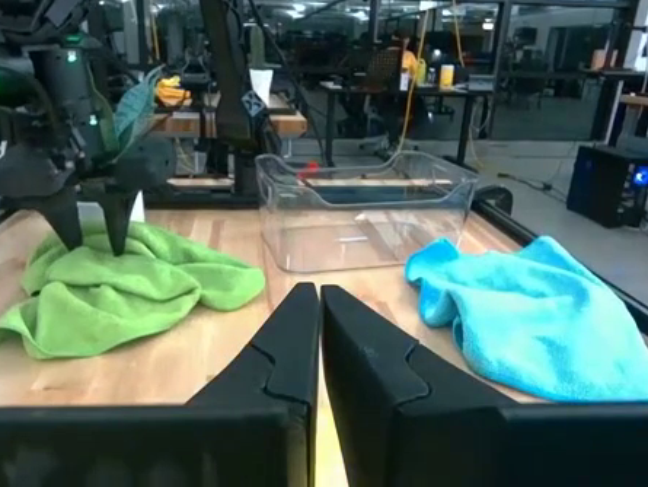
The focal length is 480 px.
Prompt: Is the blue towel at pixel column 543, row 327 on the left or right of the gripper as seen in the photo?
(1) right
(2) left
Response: (1)

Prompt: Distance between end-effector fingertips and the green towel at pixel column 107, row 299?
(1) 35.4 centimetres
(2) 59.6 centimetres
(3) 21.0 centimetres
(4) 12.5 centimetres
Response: (1)

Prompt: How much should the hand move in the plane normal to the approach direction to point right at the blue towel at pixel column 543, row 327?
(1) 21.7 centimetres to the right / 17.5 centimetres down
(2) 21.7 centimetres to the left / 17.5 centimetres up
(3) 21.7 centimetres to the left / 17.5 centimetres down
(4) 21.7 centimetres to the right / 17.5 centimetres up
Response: (1)

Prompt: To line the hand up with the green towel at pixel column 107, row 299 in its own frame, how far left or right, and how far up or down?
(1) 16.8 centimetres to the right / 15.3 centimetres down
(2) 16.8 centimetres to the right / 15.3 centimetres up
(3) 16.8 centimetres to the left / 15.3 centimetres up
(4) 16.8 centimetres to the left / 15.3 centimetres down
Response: (4)

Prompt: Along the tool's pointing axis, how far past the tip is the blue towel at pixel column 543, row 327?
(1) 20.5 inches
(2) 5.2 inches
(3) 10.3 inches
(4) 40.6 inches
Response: (3)

